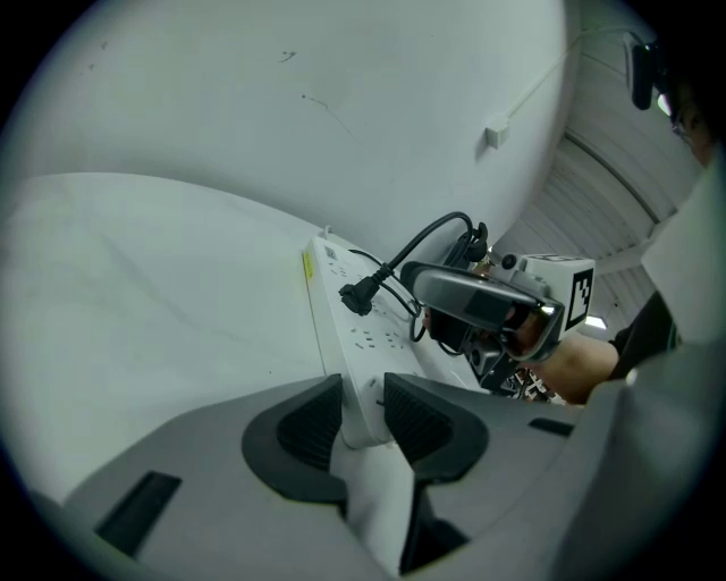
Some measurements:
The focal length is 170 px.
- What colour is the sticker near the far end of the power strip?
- Yellow
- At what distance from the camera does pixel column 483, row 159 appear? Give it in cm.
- 46.6 centimeters.
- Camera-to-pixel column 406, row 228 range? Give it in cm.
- 56.3 centimeters.
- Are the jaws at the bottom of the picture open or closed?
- Slightly open
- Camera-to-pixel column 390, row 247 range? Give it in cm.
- 60.5 centimeters.
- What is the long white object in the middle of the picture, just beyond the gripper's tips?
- It is a white power strip with several sockets.
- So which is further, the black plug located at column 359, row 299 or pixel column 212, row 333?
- The black plug located at column 359, row 299.
